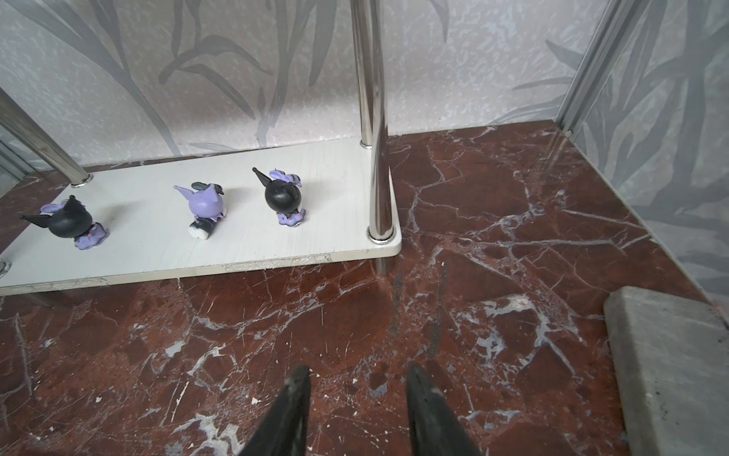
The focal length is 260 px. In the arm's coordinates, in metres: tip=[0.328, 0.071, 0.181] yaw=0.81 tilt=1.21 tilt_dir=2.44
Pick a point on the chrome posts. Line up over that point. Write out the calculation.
Chrome posts: pixel (374, 118)
Going straight down, the gripper lands at: (383, 436)
Offset right in the image ≈ 0.013 m (measured in the arm's xy plane; from this camera angle, the point appears left of the landing spot)
Offset up in the image ≈ 0.143 m
Image right, in the arm's axes = (cos(yaw), sin(yaw)) = (cos(0.81), sin(0.81)) = (0.689, 0.724)
Image up, in the arm's axes = (-sin(yaw), cos(yaw)) = (-0.724, 0.689)
Move = offset right × image right + offset up × image up = 0.013 × (0.689, 0.724) + 0.143 × (-0.724, 0.689) = (-0.095, 0.108) m
New position = tip + move = (0.328, 0.071) + (-0.095, 0.108) = (0.233, 0.179) m
Distance to move = √((-0.095)² + 0.108²) = 0.144 m
Lined up before moving (within 0.02 m)? 0.144 ≥ 0.02, so no
